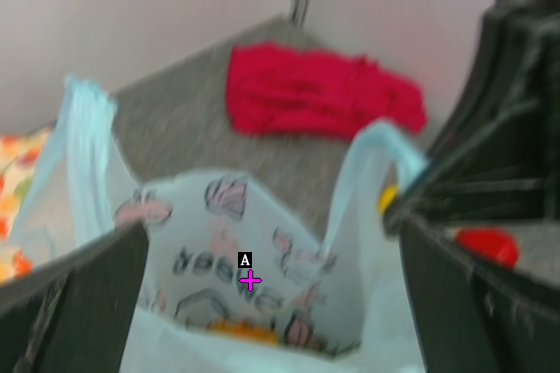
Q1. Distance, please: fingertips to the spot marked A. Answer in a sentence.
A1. The fingertips are 29.1 cm from the spot marked A.

